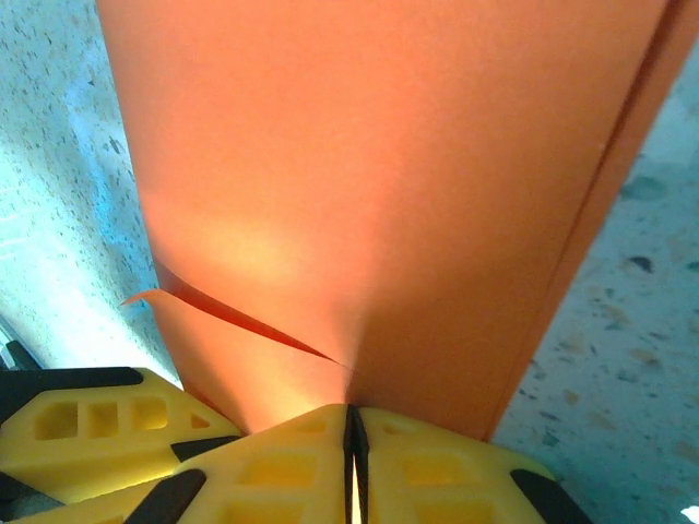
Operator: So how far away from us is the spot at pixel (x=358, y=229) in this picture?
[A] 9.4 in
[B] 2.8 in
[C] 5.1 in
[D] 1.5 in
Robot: [B]
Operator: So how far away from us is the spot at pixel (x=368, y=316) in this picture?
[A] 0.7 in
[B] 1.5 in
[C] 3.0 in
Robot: [C]
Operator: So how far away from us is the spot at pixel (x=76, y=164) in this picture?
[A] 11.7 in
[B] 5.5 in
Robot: [B]
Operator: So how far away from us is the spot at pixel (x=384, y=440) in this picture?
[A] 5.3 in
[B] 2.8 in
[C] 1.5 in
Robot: [B]
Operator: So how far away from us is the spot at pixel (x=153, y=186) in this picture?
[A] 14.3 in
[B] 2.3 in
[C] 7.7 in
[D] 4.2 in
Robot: [D]
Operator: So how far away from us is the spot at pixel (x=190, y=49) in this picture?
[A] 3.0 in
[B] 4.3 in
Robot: [A]
